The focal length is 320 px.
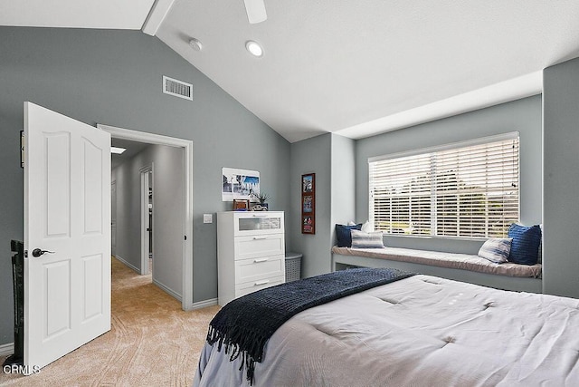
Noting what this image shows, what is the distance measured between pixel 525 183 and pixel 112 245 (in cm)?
857

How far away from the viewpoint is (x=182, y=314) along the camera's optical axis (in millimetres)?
3586

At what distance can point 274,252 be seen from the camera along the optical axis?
157 inches

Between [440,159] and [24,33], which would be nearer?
[24,33]

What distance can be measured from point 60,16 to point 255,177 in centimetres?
259

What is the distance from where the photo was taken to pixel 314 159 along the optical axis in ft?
15.0

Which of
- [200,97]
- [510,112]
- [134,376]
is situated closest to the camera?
[134,376]

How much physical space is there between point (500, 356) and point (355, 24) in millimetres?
2497

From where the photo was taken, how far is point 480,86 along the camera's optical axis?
2.91 m

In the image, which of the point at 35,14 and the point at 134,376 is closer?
the point at 134,376

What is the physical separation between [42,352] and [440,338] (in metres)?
2.74

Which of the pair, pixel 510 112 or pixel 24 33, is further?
pixel 510 112

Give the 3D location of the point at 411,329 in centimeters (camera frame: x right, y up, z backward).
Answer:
(51, -57, -134)

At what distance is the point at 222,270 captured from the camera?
3873 millimetres

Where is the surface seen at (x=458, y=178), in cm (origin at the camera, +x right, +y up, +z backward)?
(199, 17, -374)

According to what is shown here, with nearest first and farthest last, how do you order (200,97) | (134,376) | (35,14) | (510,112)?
(134,376) < (35,14) < (510,112) < (200,97)

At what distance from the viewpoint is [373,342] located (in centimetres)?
123

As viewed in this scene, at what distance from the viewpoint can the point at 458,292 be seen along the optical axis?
190 centimetres

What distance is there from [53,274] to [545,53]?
4.19 metres

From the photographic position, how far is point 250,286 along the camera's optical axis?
3729 mm

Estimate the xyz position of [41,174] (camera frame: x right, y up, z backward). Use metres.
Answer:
(-1.89, 0.14, -2.41)

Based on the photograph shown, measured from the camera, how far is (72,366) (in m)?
2.39

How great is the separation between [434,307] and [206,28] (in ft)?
10.3
